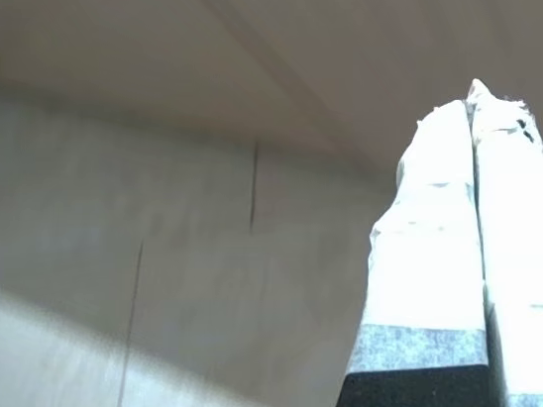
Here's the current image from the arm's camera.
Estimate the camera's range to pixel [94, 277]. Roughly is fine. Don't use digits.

One thousand sixty-eight millimetres.

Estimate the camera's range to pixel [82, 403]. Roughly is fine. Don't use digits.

Nine hundred eighty-six millimetres.

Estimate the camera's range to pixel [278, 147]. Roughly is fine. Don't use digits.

Nine hundred thirteen millimetres.

